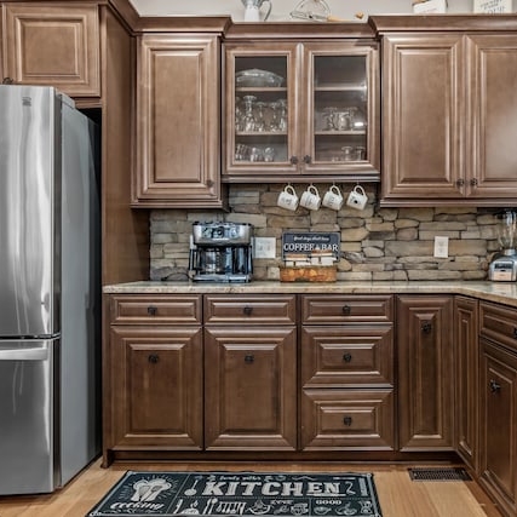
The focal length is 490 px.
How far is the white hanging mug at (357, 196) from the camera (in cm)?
294.1
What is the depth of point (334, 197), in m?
2.947
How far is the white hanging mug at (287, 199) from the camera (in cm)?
297.1
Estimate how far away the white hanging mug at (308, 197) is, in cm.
296.3
